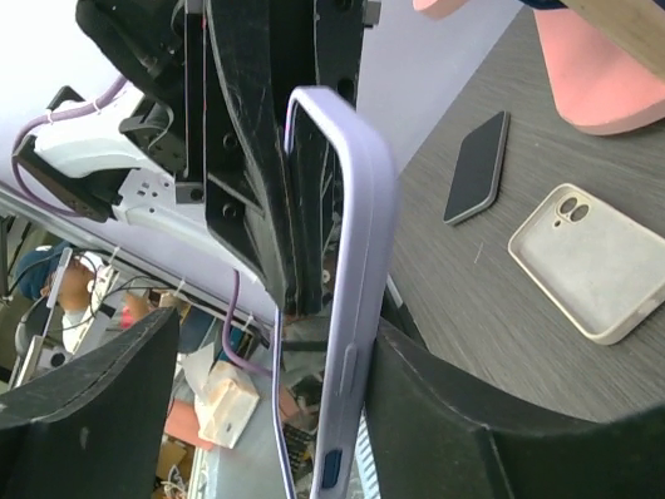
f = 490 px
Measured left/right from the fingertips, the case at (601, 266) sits 23.3 centimetres right.
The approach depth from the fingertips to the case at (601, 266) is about 13.7 centimetres.
